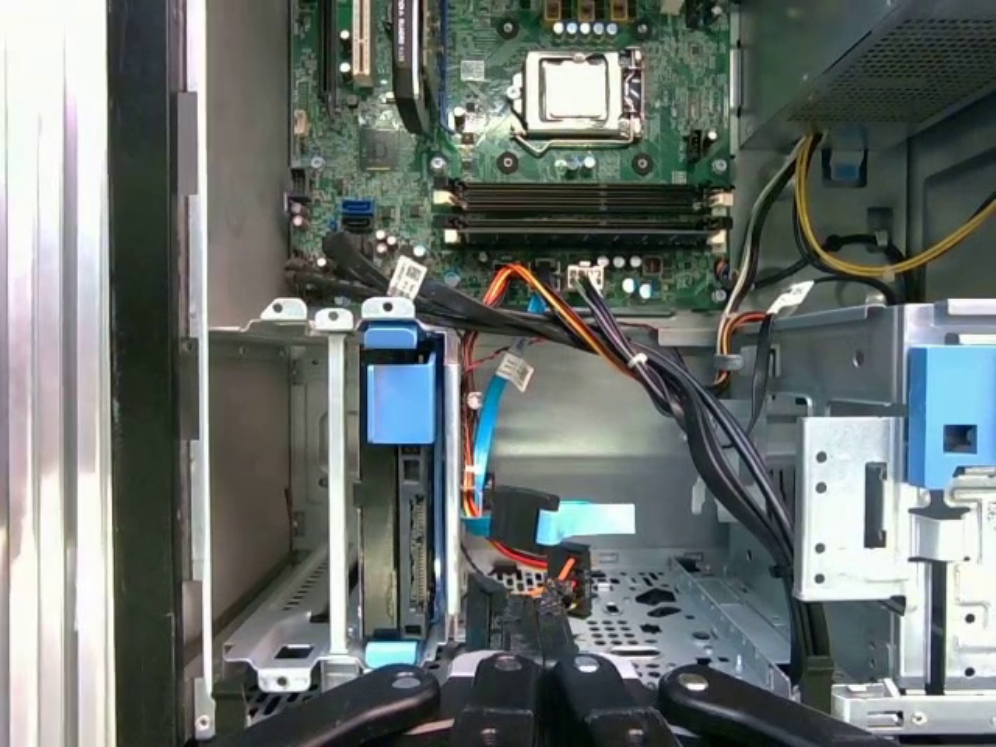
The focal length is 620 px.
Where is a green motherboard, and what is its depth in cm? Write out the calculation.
Location: (520, 66)
Opposite edges: (291, 155), (730, 155)
Apparent size = 730 - 291 = 439 px
Physical size ≈ 24.4 cm
Depth = focal length × physical size / apparent size = 620 × 24.4 / 439 = 34.5 cm
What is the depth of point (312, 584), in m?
0.282
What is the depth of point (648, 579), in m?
0.332
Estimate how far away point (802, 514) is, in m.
0.201
